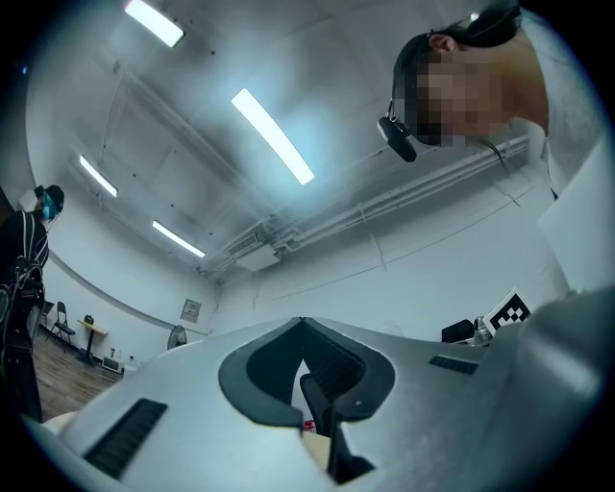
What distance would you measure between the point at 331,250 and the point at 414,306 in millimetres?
1614

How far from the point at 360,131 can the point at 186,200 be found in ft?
11.23

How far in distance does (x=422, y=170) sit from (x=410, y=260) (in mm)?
1971

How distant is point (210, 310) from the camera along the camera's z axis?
3.67 m

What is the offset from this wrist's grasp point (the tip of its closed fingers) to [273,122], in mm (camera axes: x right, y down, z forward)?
(-338, -1258, 1026)

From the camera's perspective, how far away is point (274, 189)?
2.49 meters

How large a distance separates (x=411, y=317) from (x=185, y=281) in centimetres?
501.6

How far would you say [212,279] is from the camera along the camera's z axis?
4072 mm

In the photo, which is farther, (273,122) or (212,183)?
(212,183)

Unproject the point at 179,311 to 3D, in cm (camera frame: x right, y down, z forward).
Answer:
(-335.9, 173.0, 285.8)

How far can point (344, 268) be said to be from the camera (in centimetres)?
228.3

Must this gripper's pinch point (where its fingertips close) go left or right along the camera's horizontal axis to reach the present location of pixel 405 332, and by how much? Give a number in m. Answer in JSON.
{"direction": "right", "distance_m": 1.115}

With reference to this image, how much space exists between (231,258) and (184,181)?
199.0 cm

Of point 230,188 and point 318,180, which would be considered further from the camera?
point 318,180

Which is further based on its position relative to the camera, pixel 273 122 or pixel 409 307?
pixel 409 307

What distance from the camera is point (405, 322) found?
1.40m

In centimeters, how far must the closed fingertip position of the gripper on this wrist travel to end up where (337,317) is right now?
208.2

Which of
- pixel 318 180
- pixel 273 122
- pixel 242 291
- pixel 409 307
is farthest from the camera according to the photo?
pixel 242 291

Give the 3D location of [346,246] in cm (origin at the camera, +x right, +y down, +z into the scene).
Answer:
(68.8, 0.8, 249.7)

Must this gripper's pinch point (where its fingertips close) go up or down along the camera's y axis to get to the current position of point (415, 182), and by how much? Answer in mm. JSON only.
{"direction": "up", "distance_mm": 906}

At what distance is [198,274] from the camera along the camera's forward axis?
370.0 centimetres

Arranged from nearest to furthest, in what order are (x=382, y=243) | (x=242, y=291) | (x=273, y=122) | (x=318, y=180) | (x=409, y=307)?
(x=273, y=122)
(x=409, y=307)
(x=382, y=243)
(x=318, y=180)
(x=242, y=291)

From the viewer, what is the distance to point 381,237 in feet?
7.19

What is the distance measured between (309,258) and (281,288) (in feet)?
2.75

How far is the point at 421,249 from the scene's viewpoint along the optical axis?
1.72m

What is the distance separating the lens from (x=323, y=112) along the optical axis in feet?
5.50

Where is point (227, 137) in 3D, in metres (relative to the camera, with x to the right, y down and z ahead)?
(-1.218, -1.649, 1.730)
